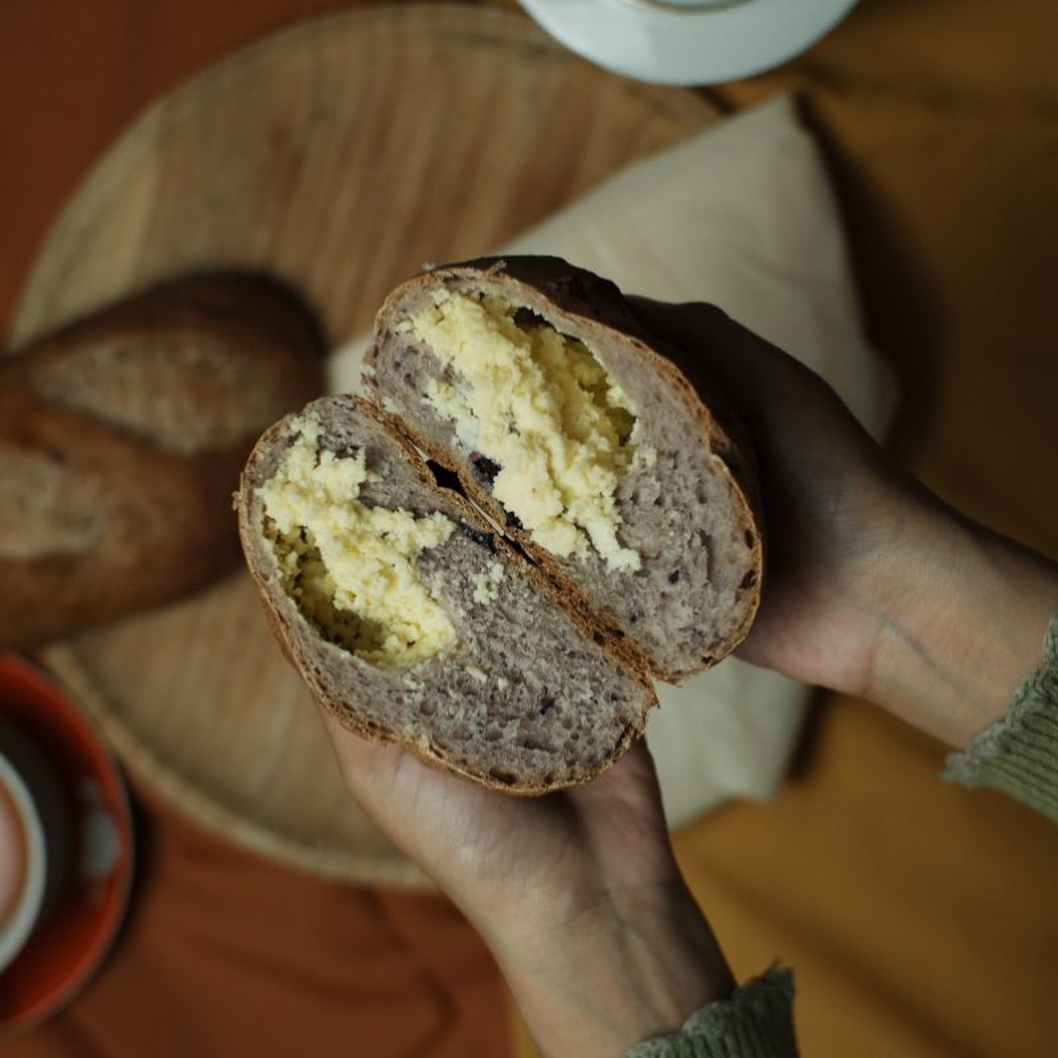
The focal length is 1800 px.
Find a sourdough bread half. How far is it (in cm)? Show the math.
Pixel: (581, 447)
Edge pixels: (422, 277), (747, 630)
Span in pixels = sqrt((747 - 422)^2 + (630 - 277)^2) = 480 px
Physical span ≈ 12.0 cm
Distance from the camera = focal length * physical span / span in pixels = 1800 * 12.0 / 480 = 45.0 cm
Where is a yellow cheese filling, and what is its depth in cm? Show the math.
Pixel: (536, 421)
Edge pixels: (446, 291), (636, 569)
Span in pixels = sqrt((636 - 446)^2 + (569 - 291)^2) = 337 px
Physical span ≈ 8.4 cm
Distance from the camera = focal length * physical span / span in pixels = 1800 * 8.4 / 337 = 44.9 cm
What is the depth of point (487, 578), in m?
0.47
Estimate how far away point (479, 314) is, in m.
0.44
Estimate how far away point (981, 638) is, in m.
0.50
